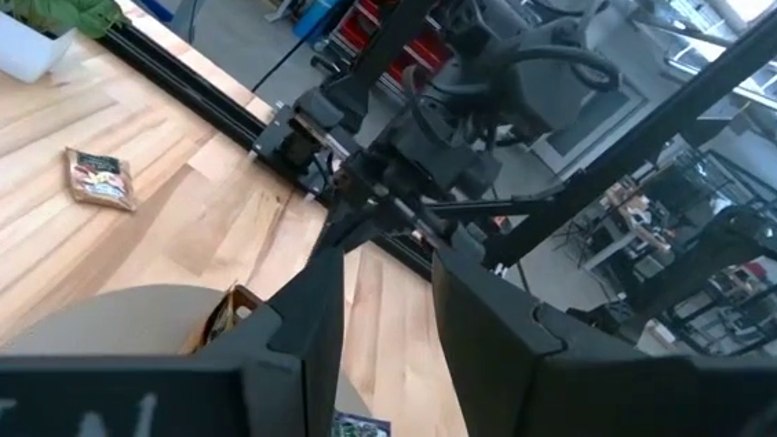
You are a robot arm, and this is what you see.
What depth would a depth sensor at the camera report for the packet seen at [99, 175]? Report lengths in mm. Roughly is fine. approximately 455 mm
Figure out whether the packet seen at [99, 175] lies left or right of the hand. left
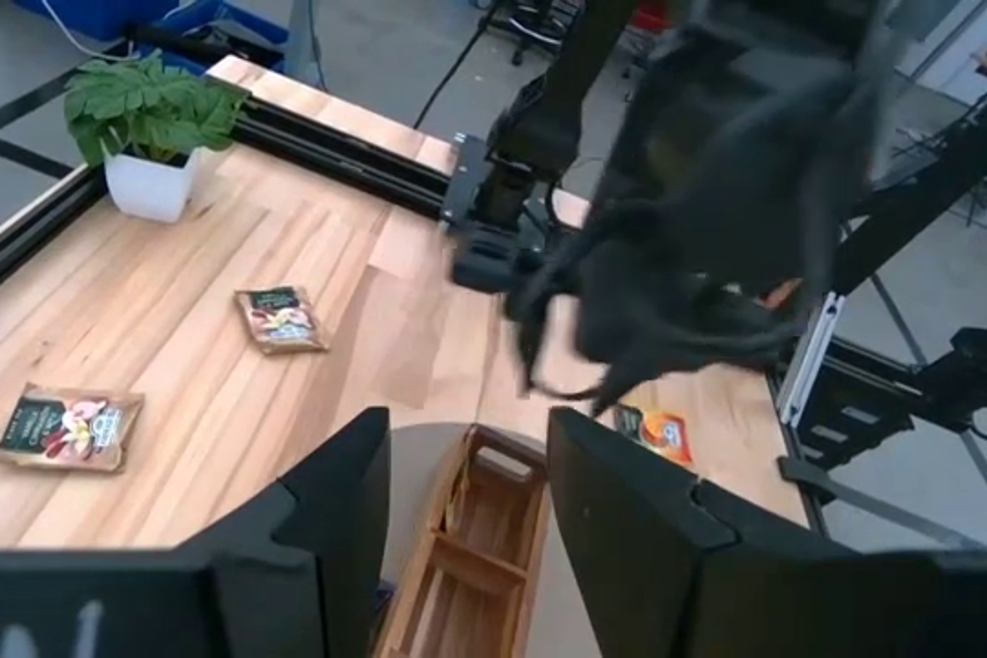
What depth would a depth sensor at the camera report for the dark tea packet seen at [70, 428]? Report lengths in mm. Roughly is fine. approximately 386 mm
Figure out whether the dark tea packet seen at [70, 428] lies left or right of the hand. left
